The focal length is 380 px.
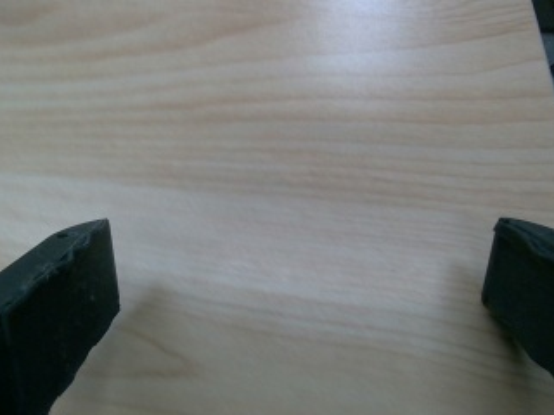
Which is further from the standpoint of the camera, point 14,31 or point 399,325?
point 14,31

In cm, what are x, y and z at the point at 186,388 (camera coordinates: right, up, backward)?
(-2.3, -4.6, -9.4)

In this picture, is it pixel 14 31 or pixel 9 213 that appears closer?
pixel 9 213

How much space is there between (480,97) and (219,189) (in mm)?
95

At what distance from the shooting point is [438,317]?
0.099 m

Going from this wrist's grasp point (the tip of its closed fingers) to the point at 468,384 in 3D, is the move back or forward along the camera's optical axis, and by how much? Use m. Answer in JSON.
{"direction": "back", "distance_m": 0.021}

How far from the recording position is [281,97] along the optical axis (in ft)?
0.444

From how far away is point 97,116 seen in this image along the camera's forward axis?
132 millimetres

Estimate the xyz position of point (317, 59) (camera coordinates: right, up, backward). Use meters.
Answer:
(0.015, 0.056, -0.142)

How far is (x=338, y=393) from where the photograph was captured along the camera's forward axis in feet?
0.303

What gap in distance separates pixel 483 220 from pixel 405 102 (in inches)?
1.89

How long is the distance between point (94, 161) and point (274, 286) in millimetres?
73

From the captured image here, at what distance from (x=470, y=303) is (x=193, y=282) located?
2.95 inches

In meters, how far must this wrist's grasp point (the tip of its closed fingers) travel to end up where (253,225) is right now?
0.013

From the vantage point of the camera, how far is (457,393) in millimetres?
91

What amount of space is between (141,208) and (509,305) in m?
0.099

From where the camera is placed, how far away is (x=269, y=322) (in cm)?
10.1

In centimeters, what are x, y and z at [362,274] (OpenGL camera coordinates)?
(2.4, -1.9, -10.5)

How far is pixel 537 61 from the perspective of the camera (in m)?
0.138

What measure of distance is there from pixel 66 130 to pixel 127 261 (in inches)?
2.20

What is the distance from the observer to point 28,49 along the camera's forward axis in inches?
5.94

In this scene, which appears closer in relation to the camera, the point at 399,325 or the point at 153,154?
the point at 399,325

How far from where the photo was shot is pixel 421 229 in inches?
4.36

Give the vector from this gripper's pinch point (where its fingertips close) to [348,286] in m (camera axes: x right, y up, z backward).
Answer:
(0.014, -0.015, 0.009)

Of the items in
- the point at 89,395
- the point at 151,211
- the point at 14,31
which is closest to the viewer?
the point at 89,395

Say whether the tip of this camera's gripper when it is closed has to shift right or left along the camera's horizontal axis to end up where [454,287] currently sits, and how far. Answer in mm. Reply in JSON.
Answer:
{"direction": "right", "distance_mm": 42}

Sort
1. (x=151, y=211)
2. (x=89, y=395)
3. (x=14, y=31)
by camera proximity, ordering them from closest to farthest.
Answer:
(x=89, y=395) < (x=151, y=211) < (x=14, y=31)
